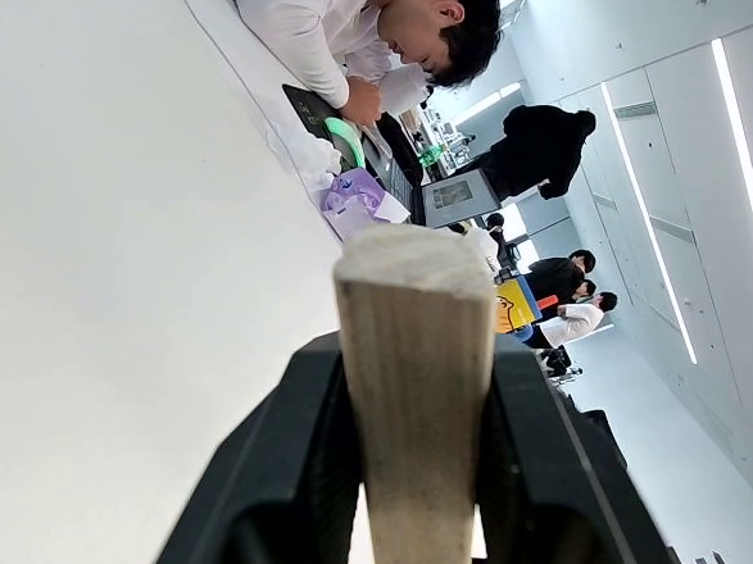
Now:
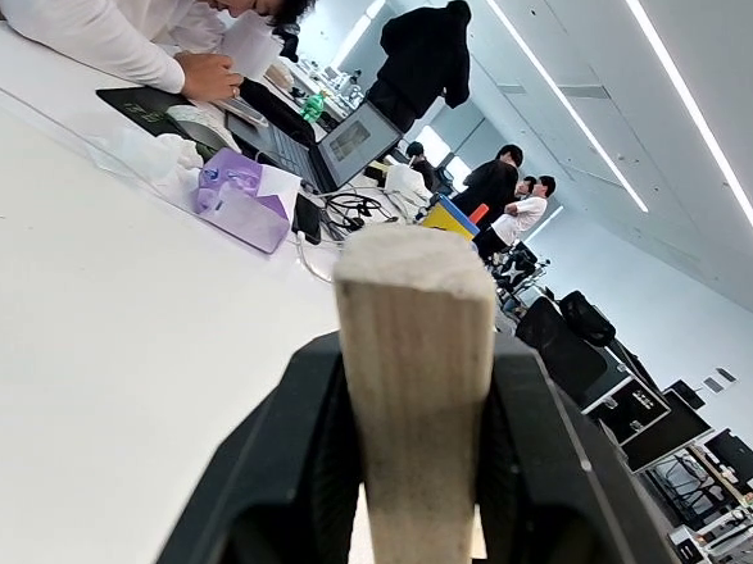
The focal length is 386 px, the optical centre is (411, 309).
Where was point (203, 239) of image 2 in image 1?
[319, 232]
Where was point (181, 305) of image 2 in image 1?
[291, 280]
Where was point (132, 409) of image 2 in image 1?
[240, 347]
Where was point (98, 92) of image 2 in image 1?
[283, 86]
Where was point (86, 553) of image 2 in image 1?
[180, 444]
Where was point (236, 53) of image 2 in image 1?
[389, 91]
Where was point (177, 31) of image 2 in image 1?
[351, 56]
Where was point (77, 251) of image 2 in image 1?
[239, 208]
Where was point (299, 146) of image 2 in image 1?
[407, 183]
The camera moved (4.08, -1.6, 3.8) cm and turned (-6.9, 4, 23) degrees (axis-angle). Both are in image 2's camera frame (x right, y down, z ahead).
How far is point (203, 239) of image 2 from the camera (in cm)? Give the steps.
Match in image 1: (319, 232)
Lens distortion: small
With the camera's turn undone = (319, 232) rotated by (6.9, -4, -23) degrees = (254, 232)
Disparity in x = 254 - 203 = 51 px
Pixels from centre = 254 - 411 = -157 px
Depth = (focal length * move right - pixels from centre * move ahead) / disparity = (386 * 4.08 - (-157) * 3.8) / 51 = (1574.88 - (-596.6)) / 51 = 2171.48 / 51 = 42.6 cm
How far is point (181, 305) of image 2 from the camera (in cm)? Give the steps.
Match in image 1: (291, 280)
Lens distortion: small
With the camera's turn undone = (291, 280) rotated by (6.9, -4, -23) degrees = (249, 289)
Disparity in x = 249 - 181 = 68 px
Pixels from centre = 249 - 411 = -162 px
Depth = (focal length * move right - pixels from centre * move ahead) / disparity = (386 * 4.08 - (-162) * 3.8) / 68 = (1574.88 - (-615.6)) / 68 = 2190.48 / 68 = 32.2 cm
